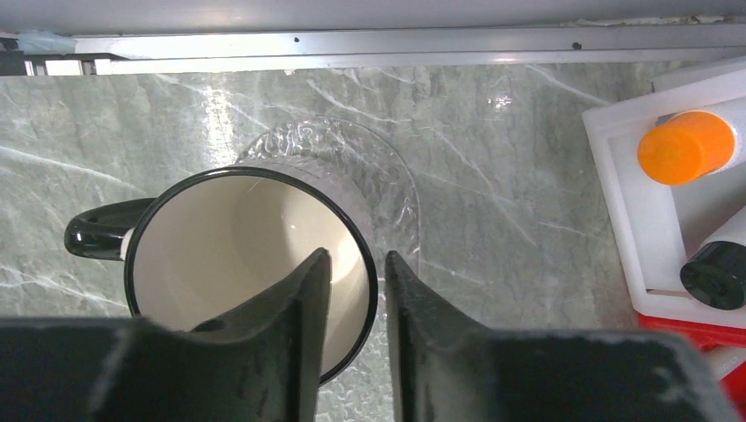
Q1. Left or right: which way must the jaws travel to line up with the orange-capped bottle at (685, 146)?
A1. right

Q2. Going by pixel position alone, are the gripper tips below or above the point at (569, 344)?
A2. above

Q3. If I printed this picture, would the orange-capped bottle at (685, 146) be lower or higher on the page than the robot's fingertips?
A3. higher

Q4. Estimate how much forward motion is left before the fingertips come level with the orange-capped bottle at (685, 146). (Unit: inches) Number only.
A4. 1.6

